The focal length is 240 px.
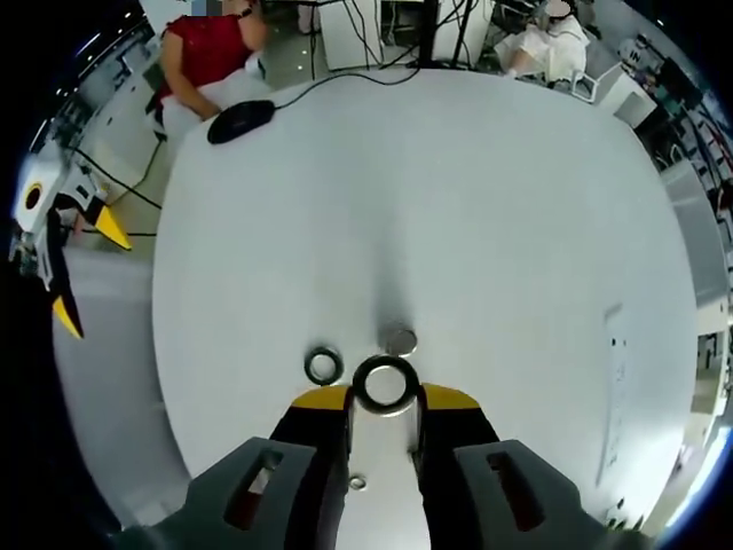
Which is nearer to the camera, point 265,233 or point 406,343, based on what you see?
point 406,343

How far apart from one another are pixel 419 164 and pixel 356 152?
73 millimetres

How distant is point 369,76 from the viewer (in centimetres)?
28.8

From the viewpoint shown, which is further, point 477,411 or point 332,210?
point 332,210

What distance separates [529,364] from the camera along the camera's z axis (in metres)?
0.20

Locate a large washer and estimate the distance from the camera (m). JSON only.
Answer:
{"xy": [386, 384], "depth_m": 0.201}

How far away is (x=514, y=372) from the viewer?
199 mm

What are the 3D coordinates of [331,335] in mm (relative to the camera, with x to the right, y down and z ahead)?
(-39, 49, 211)

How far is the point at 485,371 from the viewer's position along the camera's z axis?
201mm

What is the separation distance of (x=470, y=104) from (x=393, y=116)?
0.13 metres

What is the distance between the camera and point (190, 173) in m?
0.26

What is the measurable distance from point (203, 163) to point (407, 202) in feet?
0.99

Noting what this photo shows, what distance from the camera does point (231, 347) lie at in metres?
0.21

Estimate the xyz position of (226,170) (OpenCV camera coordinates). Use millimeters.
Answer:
(-198, -146, 255)

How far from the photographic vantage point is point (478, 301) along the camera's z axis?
21.4 cm

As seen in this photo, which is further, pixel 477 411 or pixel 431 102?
pixel 431 102

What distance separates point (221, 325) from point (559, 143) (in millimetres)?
531

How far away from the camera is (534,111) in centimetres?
27.5
